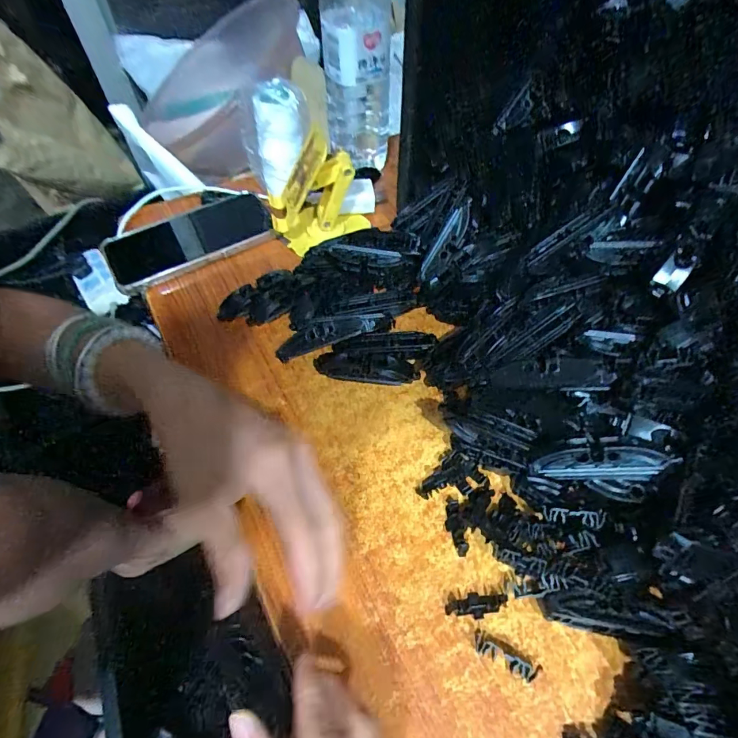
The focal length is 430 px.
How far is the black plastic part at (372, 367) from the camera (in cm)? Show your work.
Opposite edges: (313, 365), (419, 372)
True size ≈ 8.6 cm
Size in pixels = √((419 - 313)² + (372 - 365)²) = 106 px
Distance from the camera = focal length · true size / size in pixels = 430 · 8.6 / 106 = 34.9 cm
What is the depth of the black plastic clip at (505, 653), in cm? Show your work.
Opposite edges: (473, 636), (538, 675)
True size ≈ 4.2 cm
Size in pixels = √((538 - 473)² + (675 - 636)²) = 76 px
Distance from the camera = focal length · true size / size in pixels = 430 · 4.2 / 76 = 23.8 cm
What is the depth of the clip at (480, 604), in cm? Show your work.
Opposite edges: (445, 604), (506, 604)
True size ≈ 3.6 cm
Size in pixels = 506 - 445 = 61 px
Distance from the camera = focal length · true size / size in pixels = 430 · 3.6 / 61 = 25.4 cm
